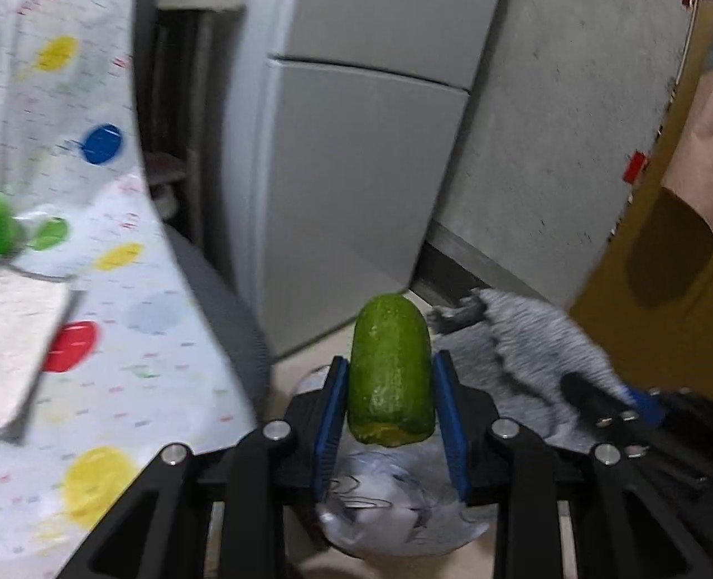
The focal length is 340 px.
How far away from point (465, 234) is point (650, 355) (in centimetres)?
60.9

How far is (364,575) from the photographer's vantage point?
0.43 metres

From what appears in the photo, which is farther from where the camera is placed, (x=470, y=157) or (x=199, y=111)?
(x=470, y=157)

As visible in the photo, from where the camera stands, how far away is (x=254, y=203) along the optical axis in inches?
20.67

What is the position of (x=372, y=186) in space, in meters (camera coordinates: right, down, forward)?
(0.029, -0.199, 0.642)

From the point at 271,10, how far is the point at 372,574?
0.88 metres

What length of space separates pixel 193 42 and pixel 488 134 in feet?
2.33

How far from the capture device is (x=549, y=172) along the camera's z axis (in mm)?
695

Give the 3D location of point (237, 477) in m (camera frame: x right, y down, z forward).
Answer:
(-0.027, 0.041, 0.064)

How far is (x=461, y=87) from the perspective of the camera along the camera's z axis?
64.2 cm

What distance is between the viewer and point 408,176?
0.70m

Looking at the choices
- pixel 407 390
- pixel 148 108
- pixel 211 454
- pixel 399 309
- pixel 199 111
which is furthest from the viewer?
pixel 148 108

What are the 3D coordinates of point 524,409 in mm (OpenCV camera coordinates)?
(91, 67, 165)

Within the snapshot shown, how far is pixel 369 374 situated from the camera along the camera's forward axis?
112 mm

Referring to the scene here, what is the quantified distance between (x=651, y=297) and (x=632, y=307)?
2.09 inches

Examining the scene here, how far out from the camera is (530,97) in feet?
2.15

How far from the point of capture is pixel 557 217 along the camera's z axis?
721 mm

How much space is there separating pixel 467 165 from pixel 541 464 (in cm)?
90.8

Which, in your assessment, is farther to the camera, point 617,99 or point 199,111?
point 617,99

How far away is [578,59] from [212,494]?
0.91 meters

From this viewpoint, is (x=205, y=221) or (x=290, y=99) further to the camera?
(x=205, y=221)

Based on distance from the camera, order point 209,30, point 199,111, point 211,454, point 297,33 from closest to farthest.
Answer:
point 211,454 → point 297,33 → point 209,30 → point 199,111

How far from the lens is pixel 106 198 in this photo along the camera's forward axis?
29.3 cm
